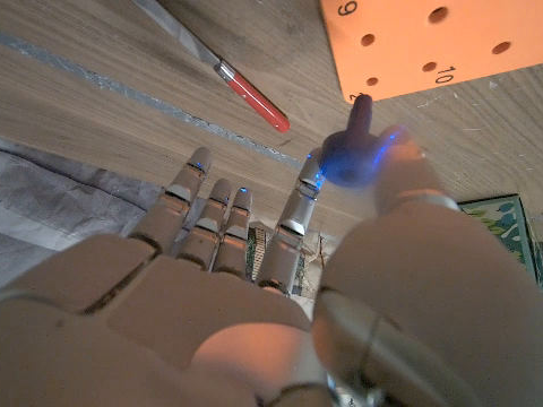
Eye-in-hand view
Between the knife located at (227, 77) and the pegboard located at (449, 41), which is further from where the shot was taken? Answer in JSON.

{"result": "knife"}

